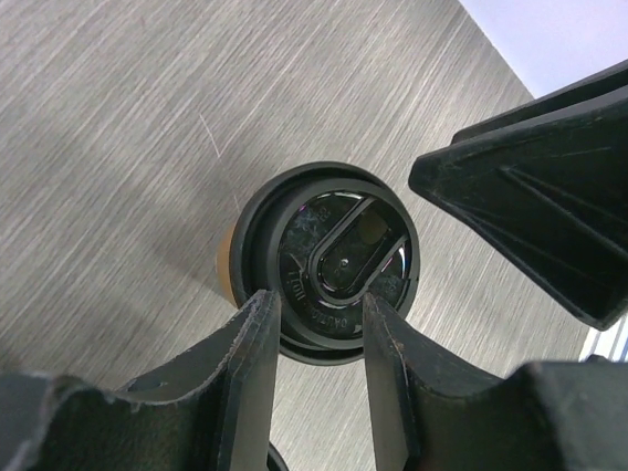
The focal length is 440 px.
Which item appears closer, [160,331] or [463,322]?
[160,331]

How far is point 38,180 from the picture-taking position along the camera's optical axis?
0.227 metres

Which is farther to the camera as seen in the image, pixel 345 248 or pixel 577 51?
pixel 577 51

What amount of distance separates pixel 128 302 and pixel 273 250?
0.391 feet

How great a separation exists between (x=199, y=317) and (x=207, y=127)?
0.374ft

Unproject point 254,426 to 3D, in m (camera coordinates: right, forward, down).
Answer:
(-0.013, 0.097, 0.043)

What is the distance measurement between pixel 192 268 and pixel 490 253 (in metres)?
0.245

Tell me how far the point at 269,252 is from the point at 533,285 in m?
0.311

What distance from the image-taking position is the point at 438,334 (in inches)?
13.14

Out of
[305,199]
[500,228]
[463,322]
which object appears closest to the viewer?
[500,228]

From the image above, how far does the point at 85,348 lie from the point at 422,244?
23.4 cm

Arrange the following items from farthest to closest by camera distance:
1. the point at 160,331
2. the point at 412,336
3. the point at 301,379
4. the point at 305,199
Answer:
1. the point at 301,379
2. the point at 160,331
3. the point at 305,199
4. the point at 412,336

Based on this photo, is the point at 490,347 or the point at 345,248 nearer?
the point at 345,248

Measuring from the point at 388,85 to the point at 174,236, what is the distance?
19.2 centimetres

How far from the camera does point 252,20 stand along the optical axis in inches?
11.16

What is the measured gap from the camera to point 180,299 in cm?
25.3

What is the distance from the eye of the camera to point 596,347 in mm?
419

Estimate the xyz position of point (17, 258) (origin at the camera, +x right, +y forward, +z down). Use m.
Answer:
(-0.149, 0.220, 0.011)

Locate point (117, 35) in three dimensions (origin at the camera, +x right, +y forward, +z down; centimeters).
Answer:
(-11.0, 24.8, -11.2)

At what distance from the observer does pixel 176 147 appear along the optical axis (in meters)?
0.258

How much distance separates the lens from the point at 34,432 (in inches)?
1.25

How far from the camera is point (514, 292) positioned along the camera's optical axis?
1.226 feet

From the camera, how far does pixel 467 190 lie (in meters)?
0.151
